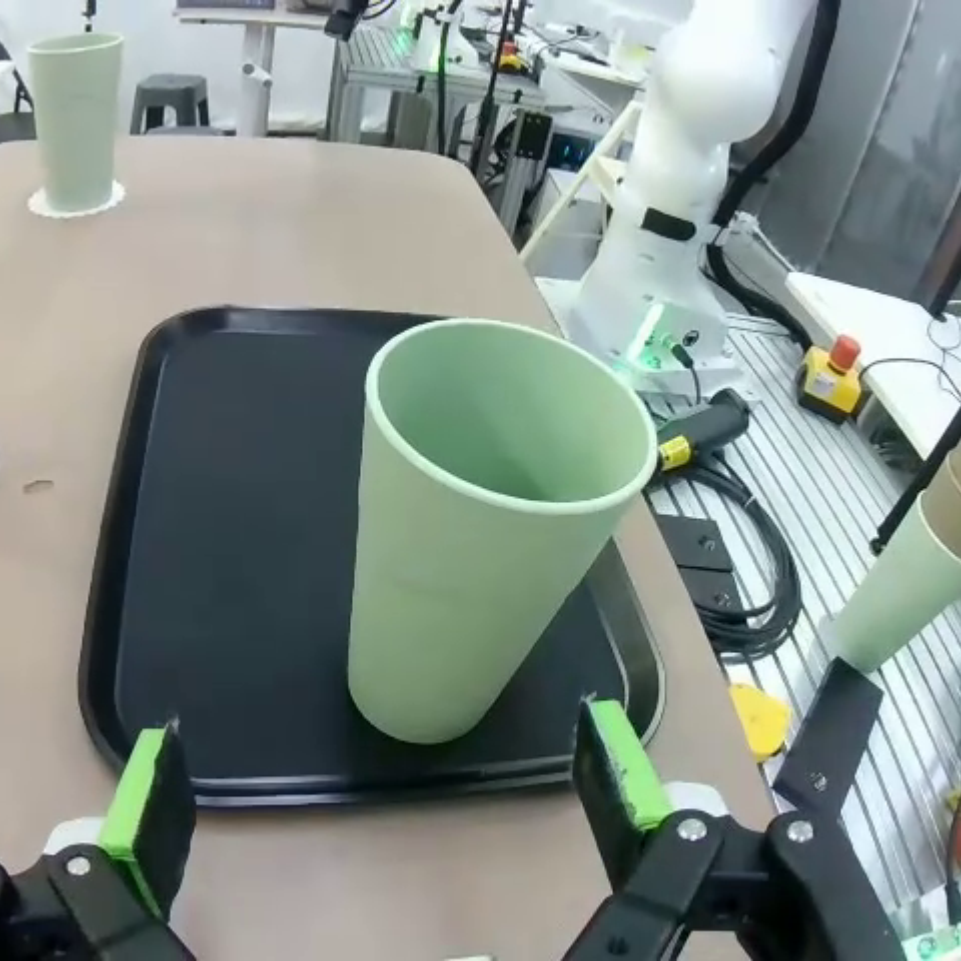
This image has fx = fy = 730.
Q1. How broad is the mint cup? A rough figure will do.
A1. 0.08 m

